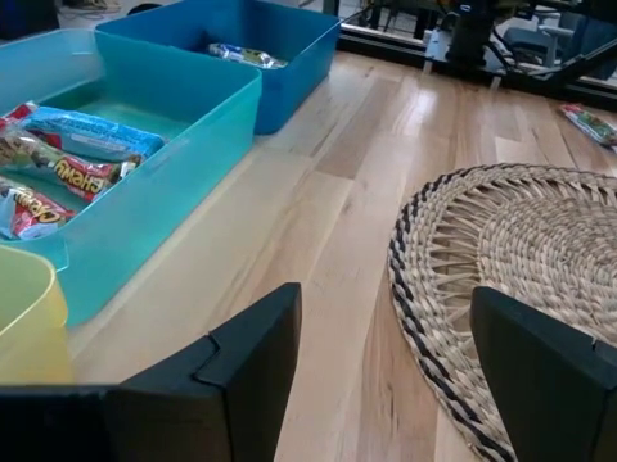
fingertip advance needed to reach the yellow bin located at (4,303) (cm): 5.6
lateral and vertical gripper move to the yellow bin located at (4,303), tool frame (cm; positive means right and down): -15.9, 3.1
